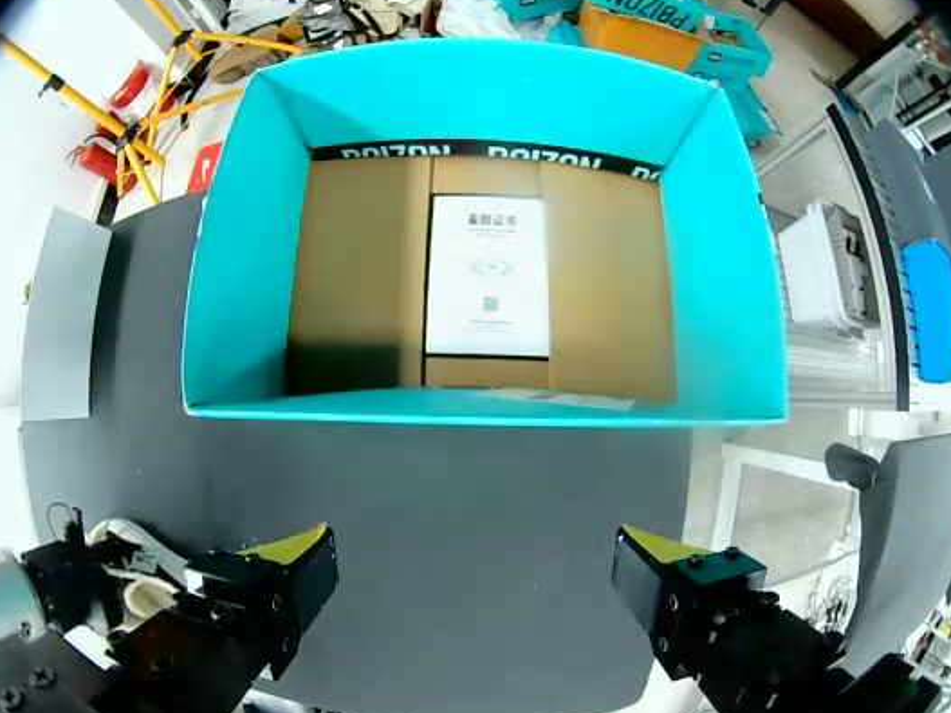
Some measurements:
What's the white card's width? Use cm. Round it. Tell me briefly.
About 11 cm.

If you stretched a string from the shoebox @ x=488, y=228 straight to the white card @ x=488, y=275, how long would it be? Use cm. Round it. Tell me briefly.
roughly 5 cm

What depth does the camera see the shoebox at? Use cm. Round it. Tell me briefly.
Roughly 35 cm from the viewpoint.

What distance is the white card from the camera at? Use cm. Round it. Tell me briefly.
Around 35 cm.

